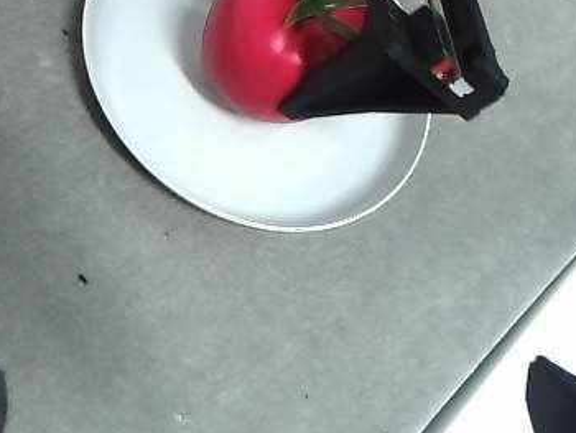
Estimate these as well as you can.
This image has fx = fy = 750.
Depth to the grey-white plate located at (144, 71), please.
About 36.3 cm.
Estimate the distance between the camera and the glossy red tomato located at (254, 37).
About 33.2 cm.
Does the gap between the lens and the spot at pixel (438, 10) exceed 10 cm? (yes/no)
Yes.
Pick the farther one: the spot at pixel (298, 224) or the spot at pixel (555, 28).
The spot at pixel (555, 28).
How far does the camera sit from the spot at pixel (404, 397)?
About 36.3 cm.
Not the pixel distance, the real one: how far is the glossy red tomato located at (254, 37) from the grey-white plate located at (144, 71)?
About 6.4 cm.
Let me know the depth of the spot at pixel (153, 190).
About 34.8 cm.
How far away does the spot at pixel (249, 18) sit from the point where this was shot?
About 33.2 cm.
